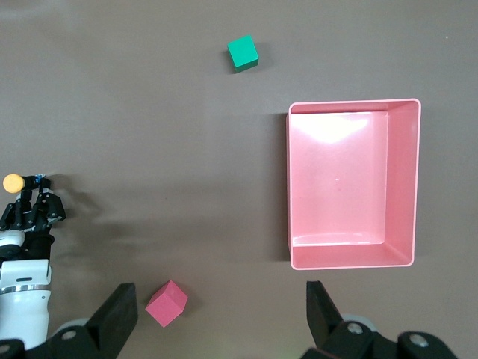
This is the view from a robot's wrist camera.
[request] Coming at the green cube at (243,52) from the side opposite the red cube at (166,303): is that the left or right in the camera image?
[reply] right
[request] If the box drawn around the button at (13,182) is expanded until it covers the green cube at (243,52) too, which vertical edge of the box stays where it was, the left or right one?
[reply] left
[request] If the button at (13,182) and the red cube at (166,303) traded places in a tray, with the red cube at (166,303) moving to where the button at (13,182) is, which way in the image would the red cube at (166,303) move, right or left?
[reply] left
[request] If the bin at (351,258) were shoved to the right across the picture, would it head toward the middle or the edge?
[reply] the edge
